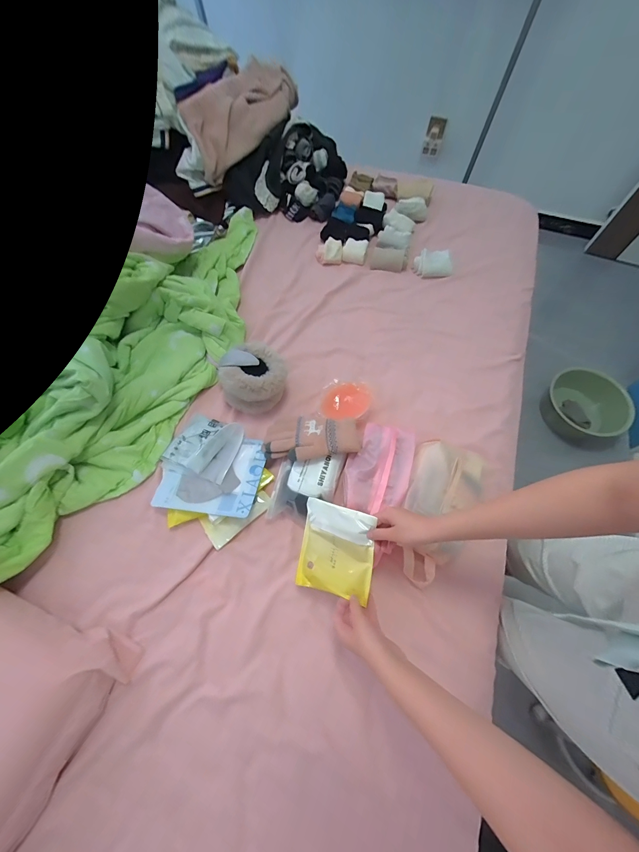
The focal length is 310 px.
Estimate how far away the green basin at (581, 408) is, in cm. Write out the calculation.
Edges: (540, 408), (634, 408)
Actual size ≈ 38.6 cm
Size in pixels = 634 - 540 = 94 px
Distance from the camera = focal length * actual size / size in pixels = 310 * 38.6 / 94 = 127.3 cm
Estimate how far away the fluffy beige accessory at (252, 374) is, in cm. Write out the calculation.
Edges: (252, 342), (252, 414)
Actual size ≈ 15.9 cm
Size in pixels = 414 - 342 = 72 px
Distance from the camera = focal length * actual size / size in pixels = 310 * 15.9 / 72 = 68.5 cm
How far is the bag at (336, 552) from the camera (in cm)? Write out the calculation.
Edges: (344, 507), (331, 594)
Actual size ≈ 15.1 cm
Size in pixels = sqrt((344 - 331)^2 + (594 - 507)^2) = 88 px
Distance from the camera = focal length * actual size / size in pixels = 310 * 15.1 / 88 = 53.2 cm
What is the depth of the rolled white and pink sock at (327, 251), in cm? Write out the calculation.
Edges: (330, 237), (330, 265)
Actual size ≈ 8.3 cm
Size in pixels = 265 - 237 = 28 px
Distance from the camera = focal length * actual size / size in pixels = 310 * 8.3 / 28 = 91.9 cm
